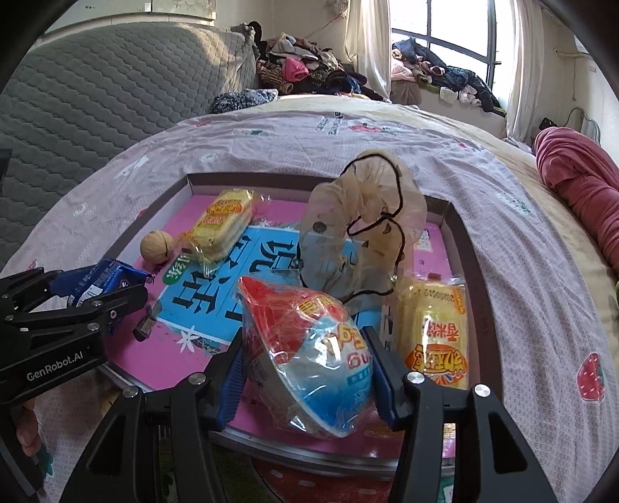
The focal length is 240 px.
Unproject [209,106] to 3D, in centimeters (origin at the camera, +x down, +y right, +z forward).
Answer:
(-74.3, -44.3, 82.2)

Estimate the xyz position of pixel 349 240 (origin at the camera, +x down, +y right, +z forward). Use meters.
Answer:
(-0.021, 0.029, 0.161)

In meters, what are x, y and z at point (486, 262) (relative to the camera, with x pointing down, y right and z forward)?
(-0.007, 0.170, 0.178)

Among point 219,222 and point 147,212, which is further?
point 147,212

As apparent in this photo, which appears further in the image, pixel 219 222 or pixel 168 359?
pixel 219 222

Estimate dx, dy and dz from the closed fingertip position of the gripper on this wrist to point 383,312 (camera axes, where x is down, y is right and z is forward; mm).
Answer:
(-8, 50, 23)

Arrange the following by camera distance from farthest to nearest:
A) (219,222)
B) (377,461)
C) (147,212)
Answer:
(147,212), (219,222), (377,461)

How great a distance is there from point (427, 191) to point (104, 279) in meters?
0.34

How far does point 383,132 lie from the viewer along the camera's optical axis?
448 millimetres

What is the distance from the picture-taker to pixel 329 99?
994 mm

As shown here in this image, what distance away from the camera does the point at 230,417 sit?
7.0 cm

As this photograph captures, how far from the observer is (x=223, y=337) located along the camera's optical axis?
0.466 feet

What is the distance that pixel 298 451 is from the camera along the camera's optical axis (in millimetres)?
96

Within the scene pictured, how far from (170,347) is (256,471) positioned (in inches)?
3.80

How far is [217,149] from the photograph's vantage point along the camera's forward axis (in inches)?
14.15

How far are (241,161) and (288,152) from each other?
7.3cm

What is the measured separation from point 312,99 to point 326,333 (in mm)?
1268

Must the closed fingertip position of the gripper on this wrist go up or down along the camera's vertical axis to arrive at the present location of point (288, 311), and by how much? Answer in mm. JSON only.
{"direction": "up", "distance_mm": 21}

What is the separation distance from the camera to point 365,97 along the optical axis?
1320 mm

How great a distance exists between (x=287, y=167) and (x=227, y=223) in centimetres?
12.8

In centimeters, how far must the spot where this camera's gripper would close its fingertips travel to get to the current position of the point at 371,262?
6.2

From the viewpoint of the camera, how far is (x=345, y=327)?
0.292ft

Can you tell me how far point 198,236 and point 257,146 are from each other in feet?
0.85

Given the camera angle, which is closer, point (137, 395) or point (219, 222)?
point (137, 395)

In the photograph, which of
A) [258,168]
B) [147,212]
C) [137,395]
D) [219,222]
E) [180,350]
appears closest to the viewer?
[137,395]

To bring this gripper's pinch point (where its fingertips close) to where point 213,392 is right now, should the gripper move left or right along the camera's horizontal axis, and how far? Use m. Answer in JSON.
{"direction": "left", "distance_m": 0.033}

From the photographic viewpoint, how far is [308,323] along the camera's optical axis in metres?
0.09
